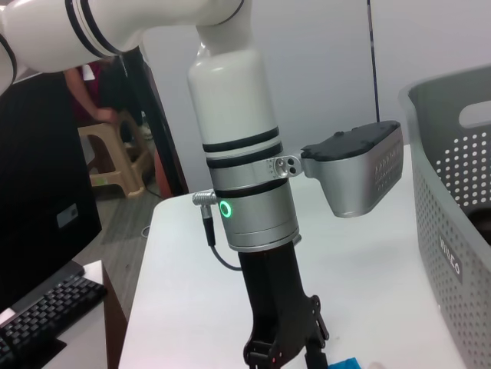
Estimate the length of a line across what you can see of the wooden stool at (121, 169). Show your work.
Physical span ≈ 45.4 cm
Edge pixels: (103, 123), (131, 196)
Span in pixels = sqrt((131 - 103)^2 + (196 - 123)^2) = 78 px
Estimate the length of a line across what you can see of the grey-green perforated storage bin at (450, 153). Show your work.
Physical span ≈ 24.3 cm
Edge pixels: (445, 76), (445, 320)
Span in pixels = 320 - 76 = 244 px
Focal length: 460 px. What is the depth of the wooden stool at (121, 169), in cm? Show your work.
Depth = focal length * physical span / span in pixels = 460 * 45.4 / 78 = 267.7 cm
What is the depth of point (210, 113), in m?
0.34
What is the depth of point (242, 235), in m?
0.35
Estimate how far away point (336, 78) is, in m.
0.84
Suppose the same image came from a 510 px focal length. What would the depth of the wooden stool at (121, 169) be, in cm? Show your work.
Depth = focal length * physical span / span in pixels = 510 * 45.4 / 78 = 296.8 cm
